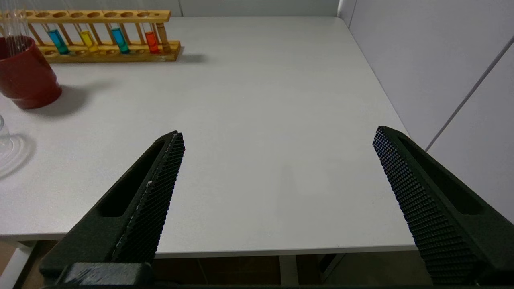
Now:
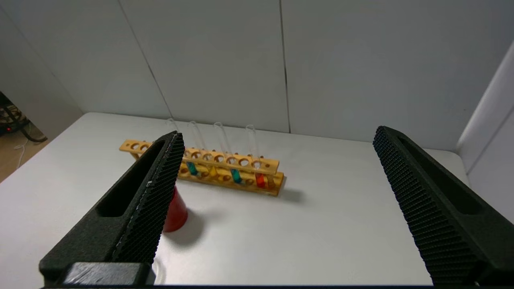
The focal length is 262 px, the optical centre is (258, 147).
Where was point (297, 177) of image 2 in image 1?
[195, 46]
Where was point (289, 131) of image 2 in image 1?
[181, 14]
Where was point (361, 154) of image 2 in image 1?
[259, 26]
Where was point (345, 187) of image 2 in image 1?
[247, 48]
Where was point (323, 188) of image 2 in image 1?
[224, 50]
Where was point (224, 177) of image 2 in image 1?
[107, 51]
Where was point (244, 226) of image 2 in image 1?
[139, 88]
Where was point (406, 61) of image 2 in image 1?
out of view
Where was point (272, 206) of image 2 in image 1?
[171, 69]
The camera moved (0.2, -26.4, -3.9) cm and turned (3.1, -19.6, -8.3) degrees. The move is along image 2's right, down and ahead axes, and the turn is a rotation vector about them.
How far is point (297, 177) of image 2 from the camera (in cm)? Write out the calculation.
In image 1: (195, 46)
Lens distortion: small
Without the rotation = (195, 46) rotated by (-3.1, 19.6, 8.3) degrees = (300, 62)
Disparity in y = 62 - 177 = -115 px
Pixels from centre = 62 - 147 = -85 px
Depth = (focal length × move down - pixels from centre × move ahead) / disparity = (262 × (-26.4) - (-85) × (-3.9)) / (-115) = (-6916.8 - 331.5) / (-115) = -7248.3 / (-115) = 63.0 cm
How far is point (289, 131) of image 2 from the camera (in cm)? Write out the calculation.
In image 1: (181, 14)
Lens distortion: small
Without the rotation = (181, 14) rotated by (-3.1, 19.6, 8.3) degrees = (291, 32)
Disparity in y = 32 - 131 = -99 px
Pixels from centre = 32 - 147 = -115 px
Depth = (focal length × move down - pixels from centre × move ahead) / disparity = (262 × (-26.4) - (-115) × (-3.9)) / (-99) = (-6916.8 - 448.5) / (-99) = -7365.3 / (-99) = 74.4 cm
